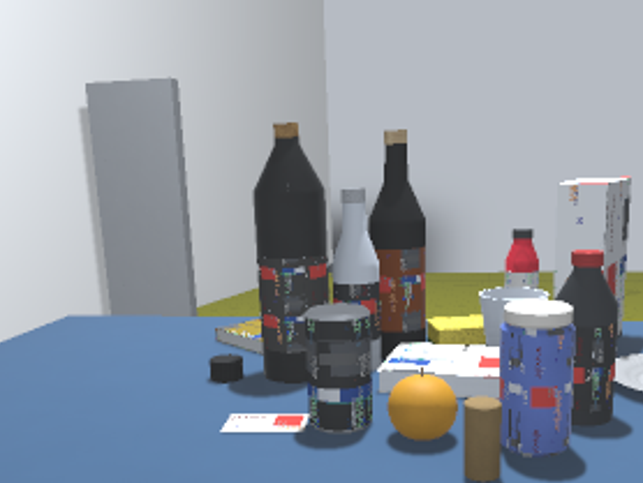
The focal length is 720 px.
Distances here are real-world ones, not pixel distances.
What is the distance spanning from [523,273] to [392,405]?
48.0 cm

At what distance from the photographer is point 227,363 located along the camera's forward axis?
88.3 centimetres

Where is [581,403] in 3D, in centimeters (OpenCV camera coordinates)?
(25.8, 16.1, 69.3)

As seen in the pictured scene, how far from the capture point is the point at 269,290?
2.852ft

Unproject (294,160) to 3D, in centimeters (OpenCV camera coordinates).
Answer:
(-3.1, -9.3, 86.2)

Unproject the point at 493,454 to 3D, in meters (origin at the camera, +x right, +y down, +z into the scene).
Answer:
(0.144, 0.177, 0.578)

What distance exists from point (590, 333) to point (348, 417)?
250 mm

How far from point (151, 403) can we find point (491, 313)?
439mm

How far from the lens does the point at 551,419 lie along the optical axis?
615mm

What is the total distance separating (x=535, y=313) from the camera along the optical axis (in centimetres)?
60.9

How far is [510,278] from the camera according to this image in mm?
1084

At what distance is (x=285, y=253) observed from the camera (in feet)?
2.80

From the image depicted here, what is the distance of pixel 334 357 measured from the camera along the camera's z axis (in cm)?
68.9

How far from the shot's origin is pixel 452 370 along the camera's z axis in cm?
80.9

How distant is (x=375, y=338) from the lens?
2.984 ft
